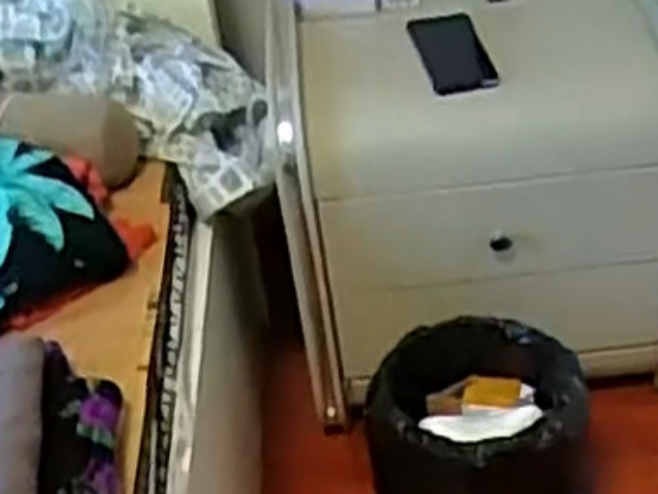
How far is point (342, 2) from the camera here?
5.613 feet

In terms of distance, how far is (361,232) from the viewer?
1425 mm

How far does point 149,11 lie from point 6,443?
0.812m

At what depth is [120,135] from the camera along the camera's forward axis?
4.796ft

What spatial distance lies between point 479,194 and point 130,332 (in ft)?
1.540

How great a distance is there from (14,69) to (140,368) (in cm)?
50.6

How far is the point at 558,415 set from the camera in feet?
4.026

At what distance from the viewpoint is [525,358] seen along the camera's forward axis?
4.435ft

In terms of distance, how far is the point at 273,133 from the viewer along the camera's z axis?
4.771ft

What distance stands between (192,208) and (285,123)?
0.144 m

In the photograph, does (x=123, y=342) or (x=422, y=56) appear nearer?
(x=123, y=342)

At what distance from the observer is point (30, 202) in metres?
1.230

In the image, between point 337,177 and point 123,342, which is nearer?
point 123,342

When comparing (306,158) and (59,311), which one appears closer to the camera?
(59,311)

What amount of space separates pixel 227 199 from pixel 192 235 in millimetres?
56

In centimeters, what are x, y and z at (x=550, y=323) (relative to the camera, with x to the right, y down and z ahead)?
(29.4, 10.1, 164.0)

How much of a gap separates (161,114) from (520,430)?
0.576 metres

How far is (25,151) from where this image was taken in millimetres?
1285

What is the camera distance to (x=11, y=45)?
4.948 feet

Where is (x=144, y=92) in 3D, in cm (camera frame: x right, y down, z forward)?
(-21.6, -18.0, 152.3)

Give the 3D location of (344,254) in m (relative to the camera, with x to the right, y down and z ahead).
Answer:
(0.018, 0.009, 1.445)
